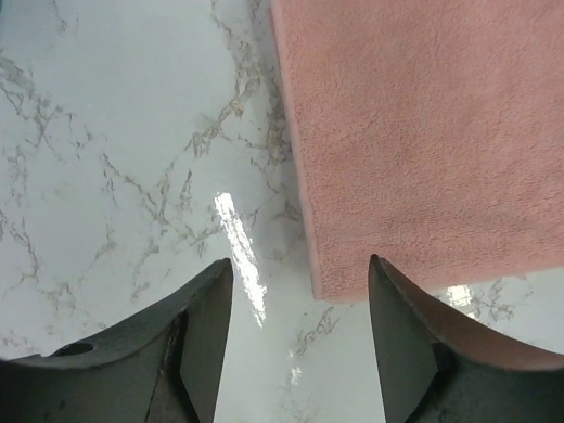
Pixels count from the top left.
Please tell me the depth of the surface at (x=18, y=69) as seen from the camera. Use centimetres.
Its depth is about 25.8 centimetres.
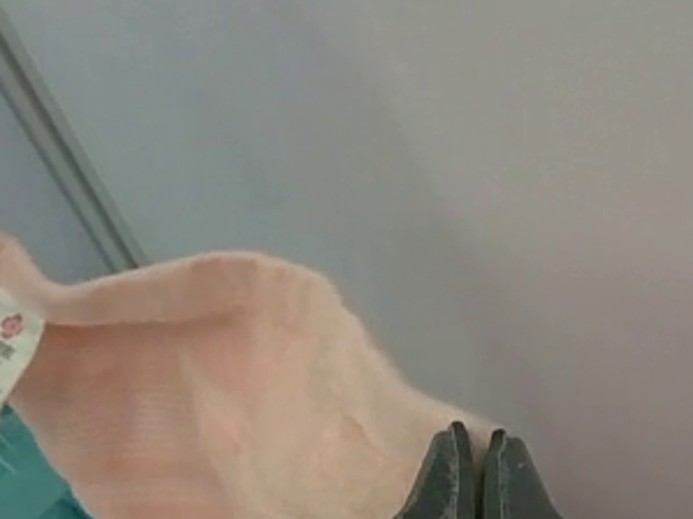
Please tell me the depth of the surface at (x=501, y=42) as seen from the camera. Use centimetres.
Its depth is about 34.2 centimetres.
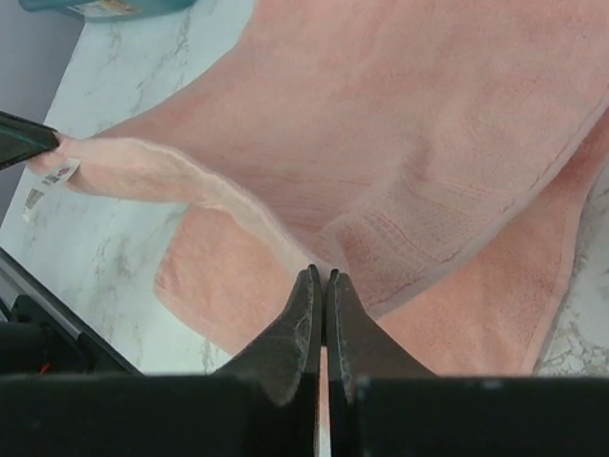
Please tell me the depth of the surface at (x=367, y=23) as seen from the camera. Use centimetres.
Its depth is about 41.0 centimetres.
